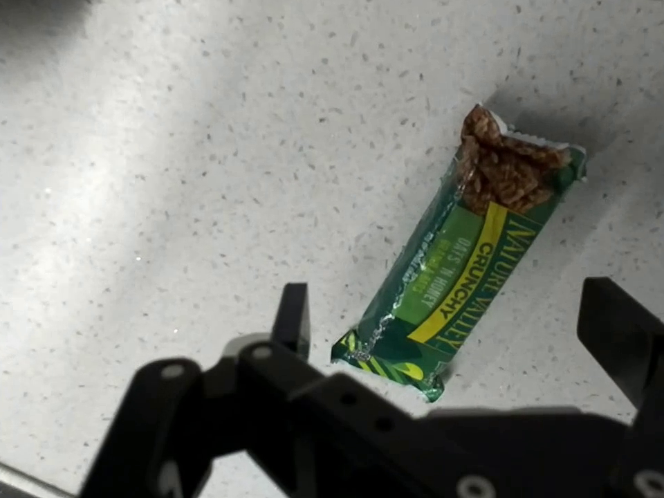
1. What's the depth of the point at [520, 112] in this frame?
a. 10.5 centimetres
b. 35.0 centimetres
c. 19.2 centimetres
c
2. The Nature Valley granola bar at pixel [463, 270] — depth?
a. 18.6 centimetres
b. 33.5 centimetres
a
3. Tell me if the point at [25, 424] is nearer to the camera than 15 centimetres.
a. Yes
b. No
b
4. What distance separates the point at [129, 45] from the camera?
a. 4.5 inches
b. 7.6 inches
b
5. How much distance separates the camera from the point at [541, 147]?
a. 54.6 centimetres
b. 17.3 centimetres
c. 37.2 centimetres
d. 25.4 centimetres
b
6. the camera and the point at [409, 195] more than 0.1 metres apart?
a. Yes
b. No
a
